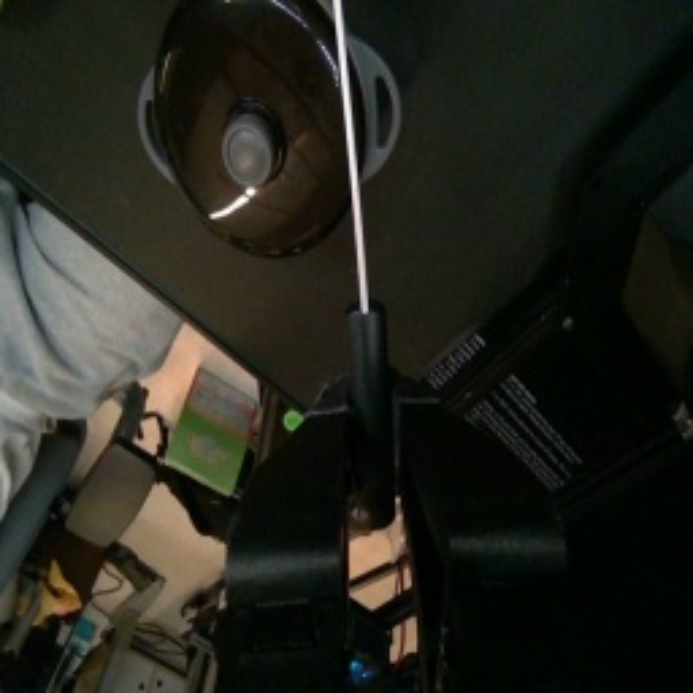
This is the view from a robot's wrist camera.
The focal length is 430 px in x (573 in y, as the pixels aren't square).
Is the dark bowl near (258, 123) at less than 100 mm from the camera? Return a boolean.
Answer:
false
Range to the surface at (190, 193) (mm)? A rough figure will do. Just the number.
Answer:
245
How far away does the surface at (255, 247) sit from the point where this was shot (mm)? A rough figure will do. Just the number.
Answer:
259
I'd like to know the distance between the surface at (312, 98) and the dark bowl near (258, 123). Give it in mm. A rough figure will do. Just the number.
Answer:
29
